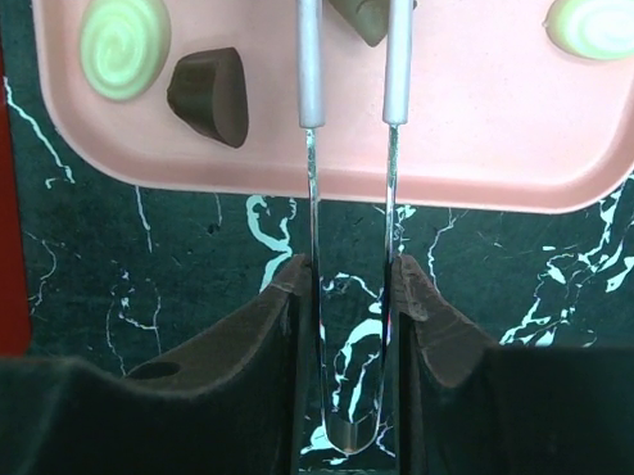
### Suppose you trimmed away the right half of the picture. Would most of the pink tray at pixel (533, 120) remain? Answer in JSON.
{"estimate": "no"}

### If x were measured leftward from the right edge, which of the pink tray at pixel (533, 120) and the image centre would have the higher x, the centre or the object? Answer in JSON.
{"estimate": "the centre"}

